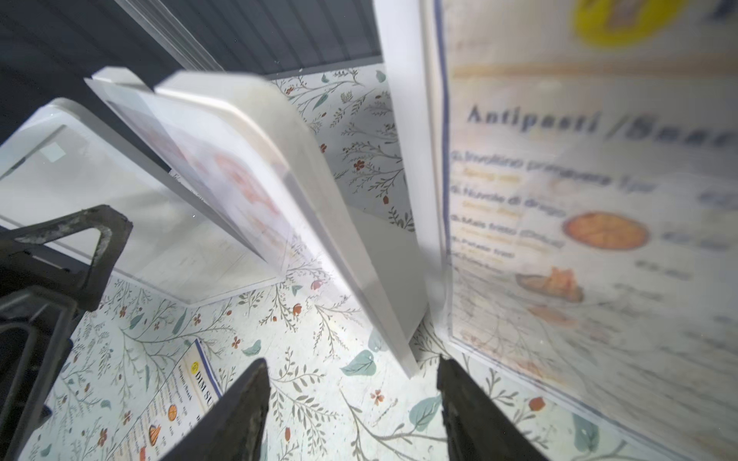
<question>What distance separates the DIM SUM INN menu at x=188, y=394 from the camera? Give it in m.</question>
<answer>0.296 metres</answer>
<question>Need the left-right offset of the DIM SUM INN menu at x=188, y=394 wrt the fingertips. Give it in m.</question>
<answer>Left: 0.196 metres</answer>
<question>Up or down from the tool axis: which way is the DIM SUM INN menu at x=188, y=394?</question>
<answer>Down</answer>
